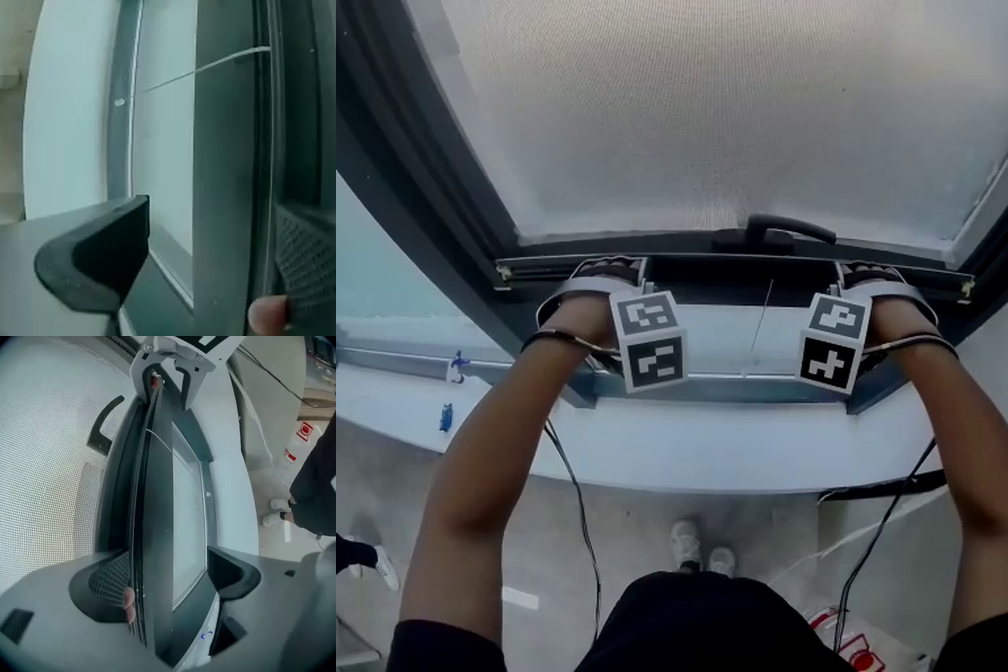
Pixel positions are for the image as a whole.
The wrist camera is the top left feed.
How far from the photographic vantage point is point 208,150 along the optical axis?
136mm

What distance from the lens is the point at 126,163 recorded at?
2.551ft

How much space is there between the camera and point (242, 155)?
10.8 cm

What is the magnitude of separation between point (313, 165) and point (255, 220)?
4.3 centimetres

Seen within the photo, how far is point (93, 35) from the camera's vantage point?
0.635 m

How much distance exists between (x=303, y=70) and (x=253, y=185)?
2.57 inches

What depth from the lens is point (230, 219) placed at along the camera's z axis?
125 millimetres

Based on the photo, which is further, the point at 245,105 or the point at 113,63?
the point at 113,63

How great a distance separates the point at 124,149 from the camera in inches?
30.02

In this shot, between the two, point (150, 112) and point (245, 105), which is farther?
point (150, 112)

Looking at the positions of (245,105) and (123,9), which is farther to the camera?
(123,9)

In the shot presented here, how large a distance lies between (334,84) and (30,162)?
2.730 ft

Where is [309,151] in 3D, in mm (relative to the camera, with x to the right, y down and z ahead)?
(67, -4, 86)

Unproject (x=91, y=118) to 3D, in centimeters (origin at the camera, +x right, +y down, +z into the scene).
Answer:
(-27.7, -16.2, 72.4)

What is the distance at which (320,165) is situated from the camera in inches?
3.26

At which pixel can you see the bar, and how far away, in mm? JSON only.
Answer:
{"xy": [234, 117], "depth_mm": 109}

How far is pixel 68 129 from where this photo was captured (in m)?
0.707

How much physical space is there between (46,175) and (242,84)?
784mm
